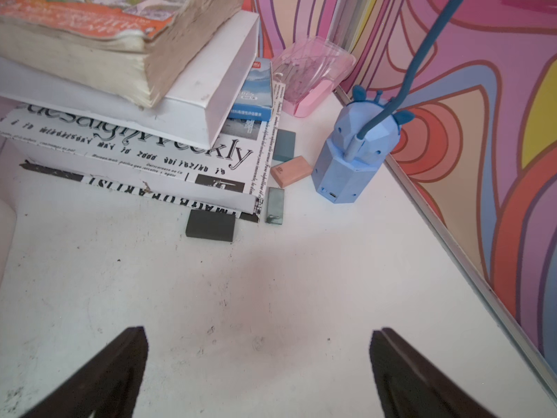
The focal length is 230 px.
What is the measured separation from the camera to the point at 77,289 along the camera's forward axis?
178 mm

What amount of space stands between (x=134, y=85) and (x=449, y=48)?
1.181 feet

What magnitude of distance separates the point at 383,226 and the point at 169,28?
25.5 centimetres

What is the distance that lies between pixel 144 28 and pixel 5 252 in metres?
0.21

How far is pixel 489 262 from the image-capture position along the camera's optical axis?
12.01 inches

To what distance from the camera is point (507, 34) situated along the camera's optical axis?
253mm

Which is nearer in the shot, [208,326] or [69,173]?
[208,326]

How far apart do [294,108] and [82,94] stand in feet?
0.79

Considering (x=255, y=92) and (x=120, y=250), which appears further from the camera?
(x=255, y=92)

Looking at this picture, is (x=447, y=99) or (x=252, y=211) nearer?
(x=252, y=211)

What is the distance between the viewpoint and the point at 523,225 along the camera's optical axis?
10.59 inches

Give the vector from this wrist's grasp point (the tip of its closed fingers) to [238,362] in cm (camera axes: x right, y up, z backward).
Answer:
(-2.5, -5.8, -8.1)

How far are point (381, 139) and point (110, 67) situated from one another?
205mm

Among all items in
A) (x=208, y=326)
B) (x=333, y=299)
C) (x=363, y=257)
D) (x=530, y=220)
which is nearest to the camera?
(x=208, y=326)

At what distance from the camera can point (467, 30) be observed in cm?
28.5

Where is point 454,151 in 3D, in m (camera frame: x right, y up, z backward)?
(0.226, 0.069, -0.318)

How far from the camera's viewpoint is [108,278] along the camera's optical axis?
0.612ft

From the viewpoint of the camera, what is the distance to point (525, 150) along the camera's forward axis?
0.843 feet

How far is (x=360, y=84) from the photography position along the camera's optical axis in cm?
44.9

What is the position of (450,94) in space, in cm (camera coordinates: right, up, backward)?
(21.6, 13.6, -31.2)

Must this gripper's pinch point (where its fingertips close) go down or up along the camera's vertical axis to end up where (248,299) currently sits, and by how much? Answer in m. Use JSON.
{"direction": "down", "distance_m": 0.022}

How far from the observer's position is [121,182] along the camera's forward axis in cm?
22.3

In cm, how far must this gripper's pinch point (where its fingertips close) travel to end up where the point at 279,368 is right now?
10.5

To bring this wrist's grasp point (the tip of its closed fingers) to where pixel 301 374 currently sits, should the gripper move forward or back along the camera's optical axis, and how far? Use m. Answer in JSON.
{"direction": "forward", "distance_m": 0.085}

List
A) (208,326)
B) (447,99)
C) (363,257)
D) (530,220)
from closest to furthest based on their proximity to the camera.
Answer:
(208,326) < (363,257) < (530,220) < (447,99)

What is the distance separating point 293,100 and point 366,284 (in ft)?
0.81

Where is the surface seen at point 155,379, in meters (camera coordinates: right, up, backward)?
(-0.088, -0.113, -0.160)
